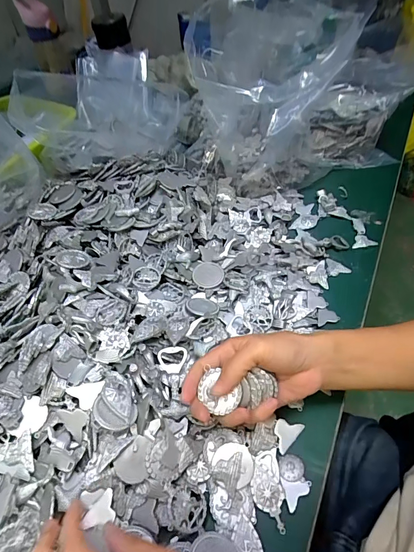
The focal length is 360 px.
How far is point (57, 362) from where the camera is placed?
0.353m

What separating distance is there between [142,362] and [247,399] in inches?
4.79

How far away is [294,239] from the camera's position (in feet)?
1.698

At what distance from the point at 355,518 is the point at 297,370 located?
0.660 feet

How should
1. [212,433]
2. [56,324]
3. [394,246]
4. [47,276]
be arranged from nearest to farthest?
1. [212,433]
2. [56,324]
3. [47,276]
4. [394,246]

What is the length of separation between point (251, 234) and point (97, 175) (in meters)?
0.260

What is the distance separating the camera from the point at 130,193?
0.509 m

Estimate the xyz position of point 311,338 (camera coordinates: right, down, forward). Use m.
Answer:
(0.092, 0.055, 0.313)

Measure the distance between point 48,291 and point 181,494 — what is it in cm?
25.2

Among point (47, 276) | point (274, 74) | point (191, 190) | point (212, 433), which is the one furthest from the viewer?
point (274, 74)

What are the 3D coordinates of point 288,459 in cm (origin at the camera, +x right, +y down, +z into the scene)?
(7.7, 17.3, 33.5)

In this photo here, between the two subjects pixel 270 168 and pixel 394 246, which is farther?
pixel 394 246

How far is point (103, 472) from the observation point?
303 mm

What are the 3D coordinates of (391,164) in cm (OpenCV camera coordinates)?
(31.8, -19.3, 61.5)

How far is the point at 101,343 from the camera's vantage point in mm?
368

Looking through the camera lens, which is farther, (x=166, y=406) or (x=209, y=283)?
(x=209, y=283)

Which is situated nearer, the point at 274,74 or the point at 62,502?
the point at 62,502

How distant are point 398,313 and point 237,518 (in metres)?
1.220

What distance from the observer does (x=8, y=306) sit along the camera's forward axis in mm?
395

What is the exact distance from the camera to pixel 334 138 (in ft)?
1.940

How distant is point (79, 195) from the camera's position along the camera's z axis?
0.514 metres

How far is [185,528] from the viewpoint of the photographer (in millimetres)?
292

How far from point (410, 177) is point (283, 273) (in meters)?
1.482
